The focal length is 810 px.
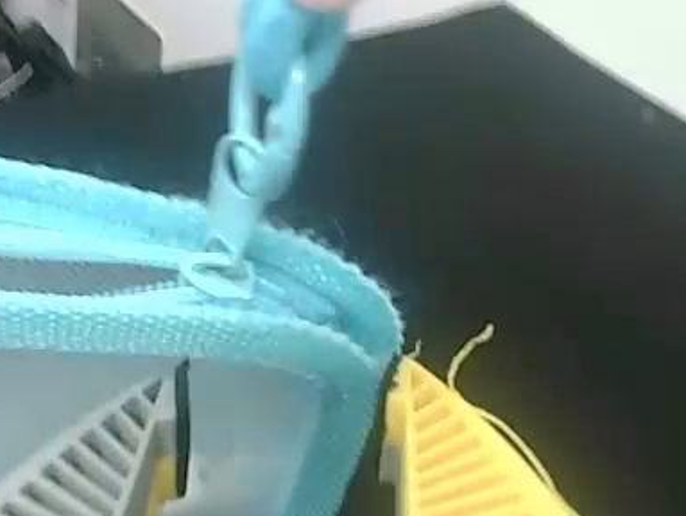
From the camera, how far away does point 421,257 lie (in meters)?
0.513

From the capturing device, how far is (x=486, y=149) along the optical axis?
0.639 meters

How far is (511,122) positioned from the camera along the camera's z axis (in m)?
0.680

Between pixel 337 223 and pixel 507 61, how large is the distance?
0.339 meters

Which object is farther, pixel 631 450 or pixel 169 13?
pixel 169 13

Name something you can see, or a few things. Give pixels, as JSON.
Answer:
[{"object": "zip slider", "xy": [217, 269]}]

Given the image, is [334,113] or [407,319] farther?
[334,113]

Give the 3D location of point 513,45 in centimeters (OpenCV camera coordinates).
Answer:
(16.3, -20.4, 81.0)

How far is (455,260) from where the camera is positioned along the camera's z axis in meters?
0.516

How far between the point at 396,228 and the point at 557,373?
0.458ft

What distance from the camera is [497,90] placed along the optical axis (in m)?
0.724

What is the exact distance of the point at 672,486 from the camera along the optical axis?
0.405 metres

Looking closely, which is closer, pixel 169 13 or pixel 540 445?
pixel 540 445

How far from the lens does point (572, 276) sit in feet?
1.726

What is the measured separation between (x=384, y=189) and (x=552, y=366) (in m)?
0.176

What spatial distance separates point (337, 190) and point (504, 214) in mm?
116

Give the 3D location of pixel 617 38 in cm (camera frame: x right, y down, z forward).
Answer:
(23.6, -19.0, 73.7)

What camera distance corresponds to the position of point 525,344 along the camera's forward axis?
465 millimetres
